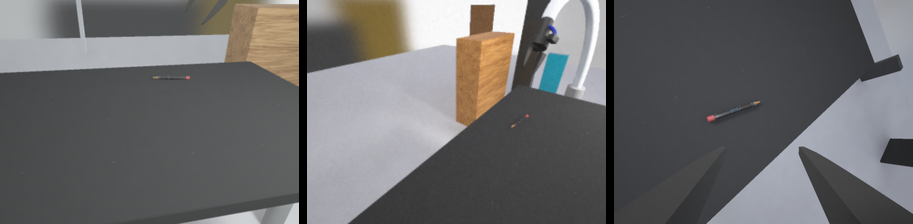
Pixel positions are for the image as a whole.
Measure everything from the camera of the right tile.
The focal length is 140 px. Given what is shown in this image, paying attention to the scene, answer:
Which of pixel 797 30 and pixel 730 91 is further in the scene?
pixel 797 30

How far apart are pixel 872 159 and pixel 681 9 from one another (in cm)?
283.2

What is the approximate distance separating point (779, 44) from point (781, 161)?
1.11 meters

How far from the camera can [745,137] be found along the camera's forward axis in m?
0.32

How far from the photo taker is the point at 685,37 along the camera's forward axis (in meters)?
0.28

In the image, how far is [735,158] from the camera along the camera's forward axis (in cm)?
30.2

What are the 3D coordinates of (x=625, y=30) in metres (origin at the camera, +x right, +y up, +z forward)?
(-0.233, 0.137, 0.235)

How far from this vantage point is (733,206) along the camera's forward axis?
3.371 ft

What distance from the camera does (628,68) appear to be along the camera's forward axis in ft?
0.76

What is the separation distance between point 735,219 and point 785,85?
1.10 m

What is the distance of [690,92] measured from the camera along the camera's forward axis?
274 millimetres

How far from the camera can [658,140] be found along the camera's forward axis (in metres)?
0.24

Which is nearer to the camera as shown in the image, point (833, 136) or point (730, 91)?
point (730, 91)

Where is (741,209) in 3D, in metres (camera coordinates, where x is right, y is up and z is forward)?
(-0.168, -0.737, 1.054)

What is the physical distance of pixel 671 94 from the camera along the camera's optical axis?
257 mm

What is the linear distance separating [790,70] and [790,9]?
0.22m

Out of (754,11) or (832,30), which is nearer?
(754,11)
